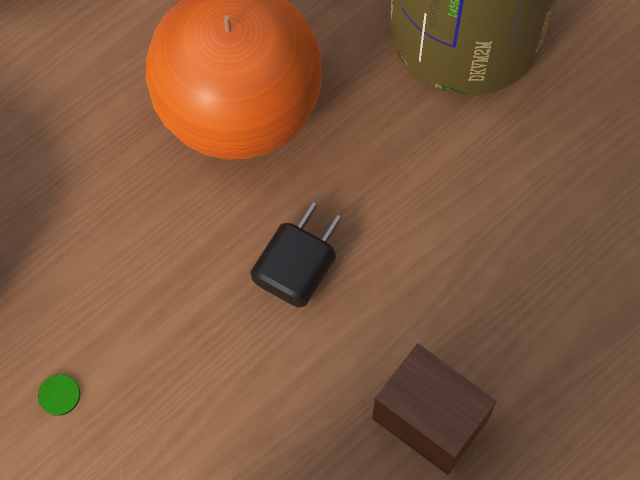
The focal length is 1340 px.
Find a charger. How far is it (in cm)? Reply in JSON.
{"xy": [295, 261], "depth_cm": 59.5}
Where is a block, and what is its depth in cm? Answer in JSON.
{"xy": [432, 408], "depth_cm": 55.0}
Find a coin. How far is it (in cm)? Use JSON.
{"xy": [59, 394], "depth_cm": 58.8}
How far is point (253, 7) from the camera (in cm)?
57.9
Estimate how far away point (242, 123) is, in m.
0.577
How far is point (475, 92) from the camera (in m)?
0.633
